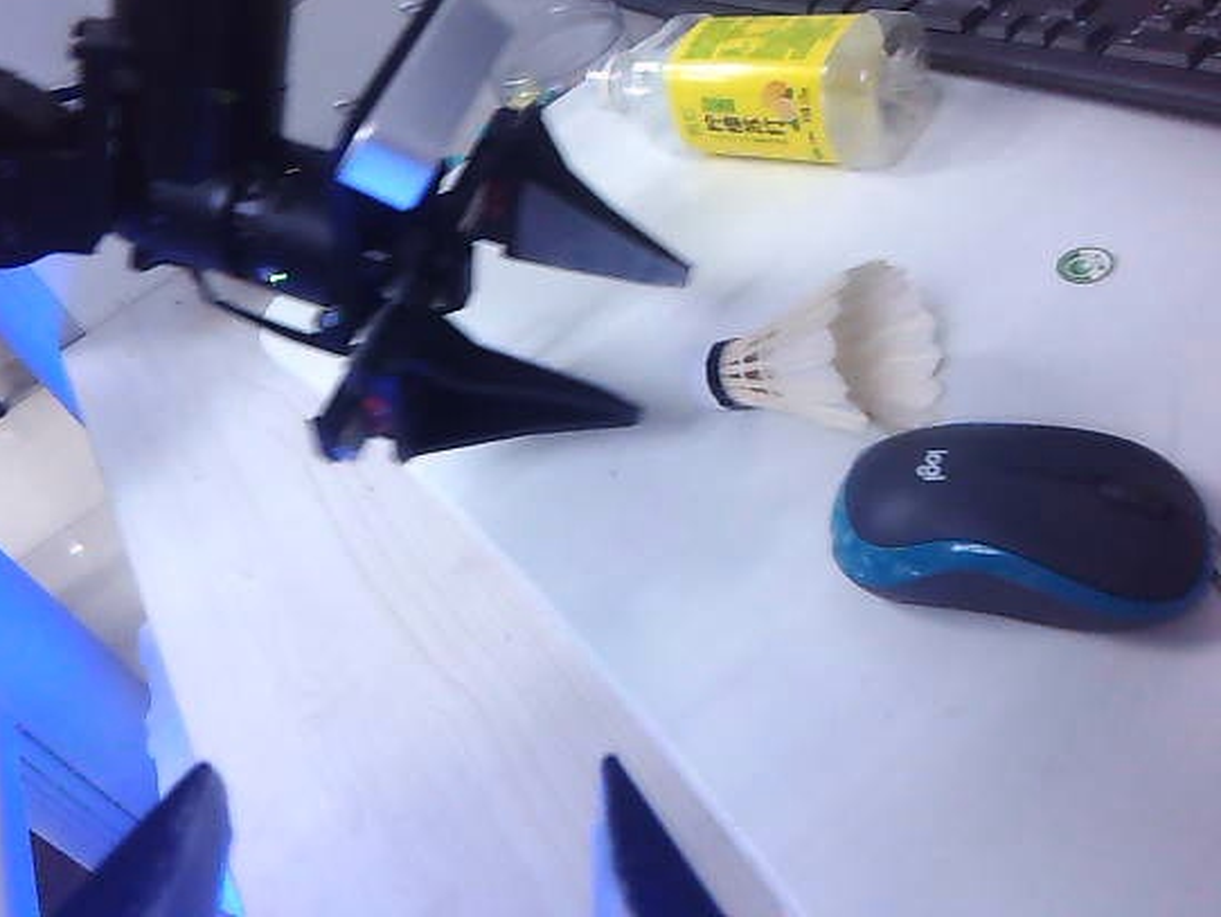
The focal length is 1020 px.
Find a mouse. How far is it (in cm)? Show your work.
Location: (1048, 523)
Edge pixels: (1009, 616), (1039, 427)
Size in pixels = √((1039 - 1009)² + (616 - 427)²) = 191 px
True size ≈ 5.5 cm
Depth = focal length × true size / size in pixels = 1020 × 5.5 / 191 = 29.4 cm
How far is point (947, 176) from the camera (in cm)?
44.0
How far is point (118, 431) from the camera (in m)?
0.673
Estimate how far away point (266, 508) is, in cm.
55.5
